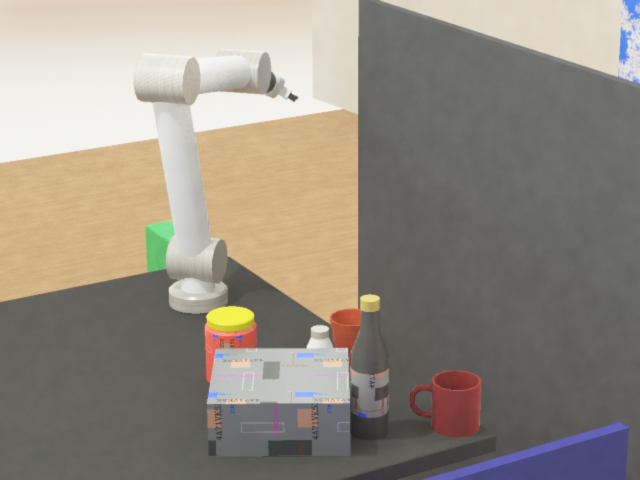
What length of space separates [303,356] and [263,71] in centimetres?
76.5

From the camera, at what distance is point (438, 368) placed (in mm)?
3277

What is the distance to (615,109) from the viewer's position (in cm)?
263.4

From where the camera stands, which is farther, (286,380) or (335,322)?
(335,322)

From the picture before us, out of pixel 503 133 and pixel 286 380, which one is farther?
pixel 503 133

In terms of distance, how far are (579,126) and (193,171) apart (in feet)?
2.293

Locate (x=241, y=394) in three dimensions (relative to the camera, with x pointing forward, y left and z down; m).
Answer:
(2.469, 0.122, 0.240)

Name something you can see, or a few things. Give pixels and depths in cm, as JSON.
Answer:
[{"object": "mug", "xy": [452, 403], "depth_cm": 250.9}, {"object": "bottle", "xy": [369, 375], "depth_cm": 248.1}]

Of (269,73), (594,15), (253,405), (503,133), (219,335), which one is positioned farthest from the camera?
(594,15)

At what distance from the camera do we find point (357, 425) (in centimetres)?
251.9

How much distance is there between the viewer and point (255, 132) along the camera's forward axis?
748.2 cm

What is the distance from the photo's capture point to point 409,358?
132.82 inches

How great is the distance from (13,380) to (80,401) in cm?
15.4

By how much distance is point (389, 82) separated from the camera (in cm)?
324.8

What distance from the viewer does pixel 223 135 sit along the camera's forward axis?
292.85 inches

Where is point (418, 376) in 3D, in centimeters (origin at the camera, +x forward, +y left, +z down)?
(335.4, -20.8, 28.8)

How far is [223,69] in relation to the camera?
117.49 inches

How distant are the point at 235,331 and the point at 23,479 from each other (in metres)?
0.453
